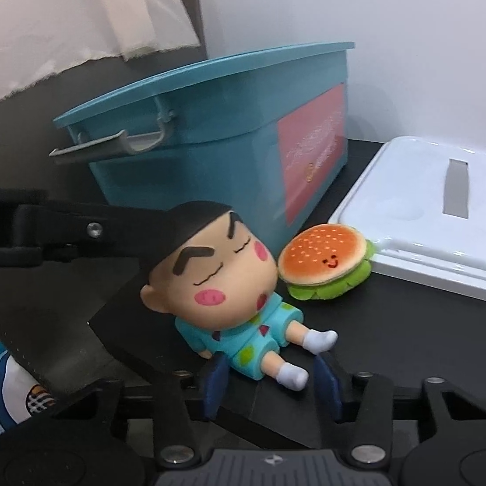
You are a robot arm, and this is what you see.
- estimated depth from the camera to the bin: 17 centimetres.
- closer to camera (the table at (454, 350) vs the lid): The table.
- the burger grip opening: 6 centimetres.
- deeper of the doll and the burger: The burger.
